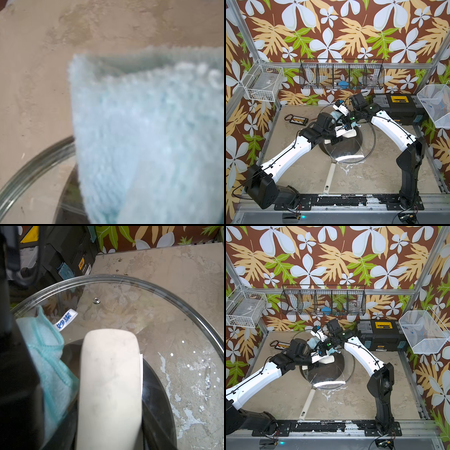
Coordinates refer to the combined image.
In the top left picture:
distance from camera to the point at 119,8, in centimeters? 45.2 centimeters.
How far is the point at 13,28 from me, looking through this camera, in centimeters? 53.2 centimeters.
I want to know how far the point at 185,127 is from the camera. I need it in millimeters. 55 millimeters.
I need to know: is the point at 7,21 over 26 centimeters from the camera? Yes.
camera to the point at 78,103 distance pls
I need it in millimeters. 75 millimeters.
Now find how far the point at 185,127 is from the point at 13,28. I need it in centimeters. 53.6 centimeters.
